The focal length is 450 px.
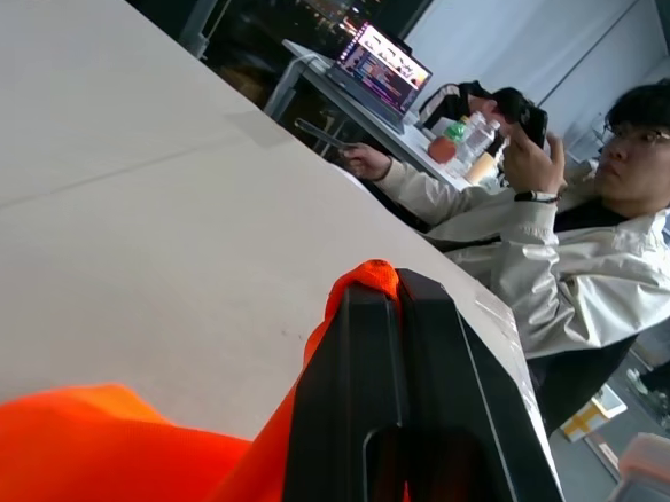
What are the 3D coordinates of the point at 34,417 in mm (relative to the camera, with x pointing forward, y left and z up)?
(147, 97, -54)

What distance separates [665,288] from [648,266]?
0.048 meters

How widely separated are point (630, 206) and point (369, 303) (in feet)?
3.273

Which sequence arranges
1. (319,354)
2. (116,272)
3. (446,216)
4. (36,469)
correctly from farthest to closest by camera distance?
1. (446,216)
2. (116,272)
3. (36,469)
4. (319,354)

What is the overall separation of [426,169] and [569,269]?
0.629m

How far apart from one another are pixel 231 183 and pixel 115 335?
207 mm

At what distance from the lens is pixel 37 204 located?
23.8cm

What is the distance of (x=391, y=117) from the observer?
150.5 cm

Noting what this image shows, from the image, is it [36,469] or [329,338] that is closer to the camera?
[329,338]

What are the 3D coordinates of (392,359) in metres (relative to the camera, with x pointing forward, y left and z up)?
(0.065, -0.008, -0.016)

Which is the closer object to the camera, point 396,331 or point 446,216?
point 396,331

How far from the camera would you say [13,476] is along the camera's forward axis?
133mm

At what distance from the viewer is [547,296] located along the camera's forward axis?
780mm

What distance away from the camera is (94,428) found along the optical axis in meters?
0.151

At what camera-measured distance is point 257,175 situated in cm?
43.5

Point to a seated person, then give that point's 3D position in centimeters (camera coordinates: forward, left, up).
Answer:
(574,261), at (84.0, -45.1, -2.1)

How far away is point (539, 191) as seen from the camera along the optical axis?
2.628 feet

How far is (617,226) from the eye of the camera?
2.843ft
